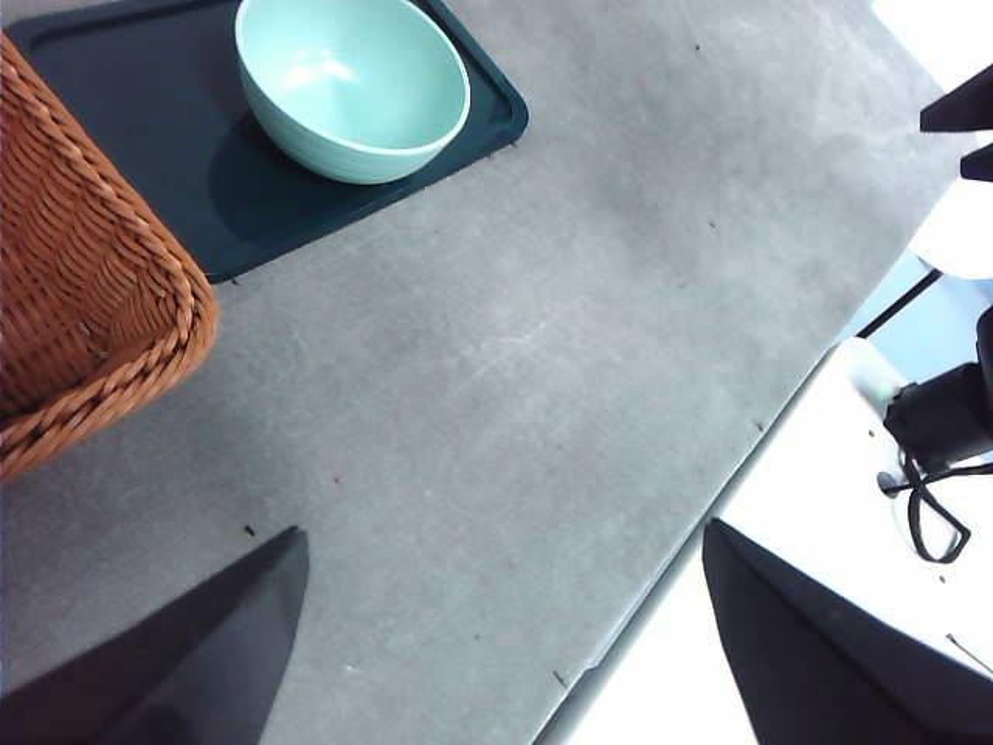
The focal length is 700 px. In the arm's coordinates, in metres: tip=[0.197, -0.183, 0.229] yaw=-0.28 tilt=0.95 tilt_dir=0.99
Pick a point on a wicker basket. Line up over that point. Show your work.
Wicker basket: at (109, 318)
Going straight down, the gripper lands at: (321, 688)
Error right in the picture ~ -0.109 m
Error up in the picture ~ 0.133 m
Picture right, in the arm's axes = (cos(yaw), sin(yaw)) = (cos(-0.28), sin(-0.28)) = (0.961, -0.276)
Picture up, in the arm's axes = (-sin(yaw), cos(yaw)) = (0.276, 0.961)
Move = error right * picture right + error up * picture up = -0.109 * (0.961, -0.276) + 0.133 * (0.276, 0.961) = (-0.068, 0.158) m
New position = tip + move = (0.197, -0.183) + (-0.068, 0.158) = (0.129, -0.025) m
Distance to move = sqrt((-0.068)**2 + 0.158**2) = 0.172 m
Lined up already (within 0.02 m)? 0.172 >= 0.02, so no
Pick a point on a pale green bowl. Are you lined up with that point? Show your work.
Pale green bowl: at (357, 84)
Going straight down, the gripper lands at: (321, 688)
Error right in the picture ~ -0.025 m (measured parallel to the ground, though from here the point appears right of the landing spot)
Error up in the picture ~ 0.328 m
Picture right, in the arm's axes = (cos(yaw), sin(yaw)) = (cos(-0.28), sin(-0.28)) = (0.961, -0.276)
Picture up, in the arm's axes = (-sin(yaw), cos(yaw)) = (0.276, 0.961)
Move = error right * picture right + error up * picture up = -0.025 * (0.961, -0.276) + 0.328 * (0.276, 0.961) = (0.067, 0.322) m
New position = tip + move = (0.197, -0.183) + (0.067, 0.322) = (0.264, 0.139) m
Distance to move = sqrt(0.067**2 + 0.322**2) = 0.329 m
Lined up (within 0.02 m)? 0.329 >= 0.02, so no
